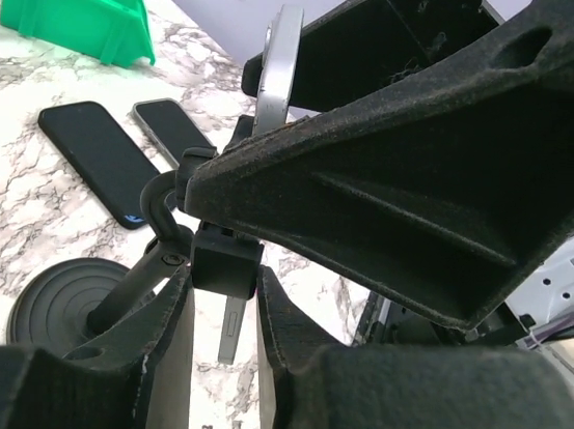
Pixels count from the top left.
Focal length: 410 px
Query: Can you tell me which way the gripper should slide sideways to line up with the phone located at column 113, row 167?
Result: Left
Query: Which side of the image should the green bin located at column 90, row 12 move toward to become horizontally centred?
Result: Right
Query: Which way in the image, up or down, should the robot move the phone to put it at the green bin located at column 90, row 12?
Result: Up
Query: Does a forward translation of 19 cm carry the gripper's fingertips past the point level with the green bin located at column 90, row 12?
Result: No
